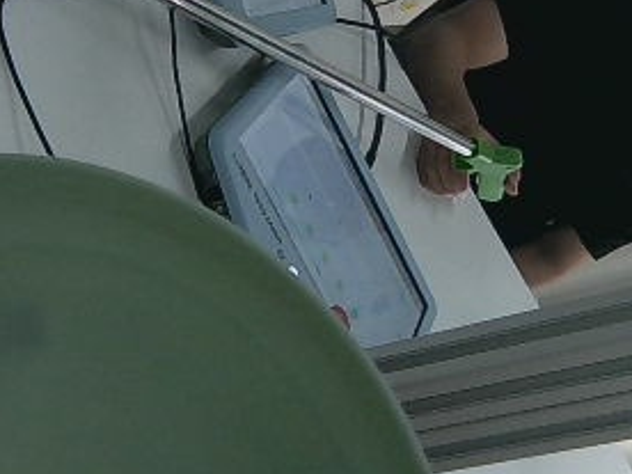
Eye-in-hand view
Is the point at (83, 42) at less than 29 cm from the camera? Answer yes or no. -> No.
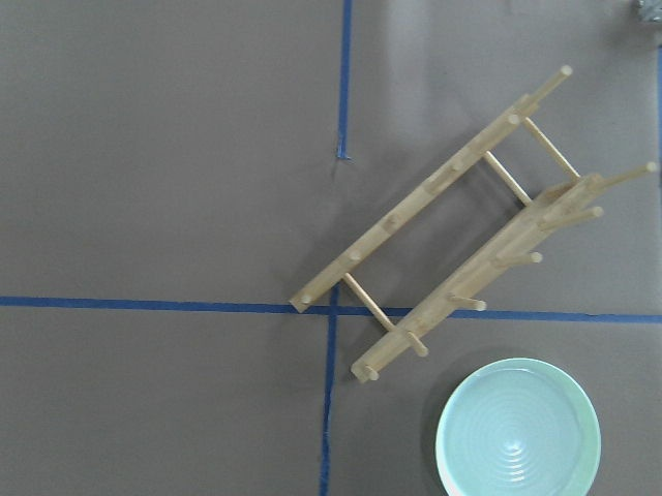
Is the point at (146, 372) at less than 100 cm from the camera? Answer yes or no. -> Yes.
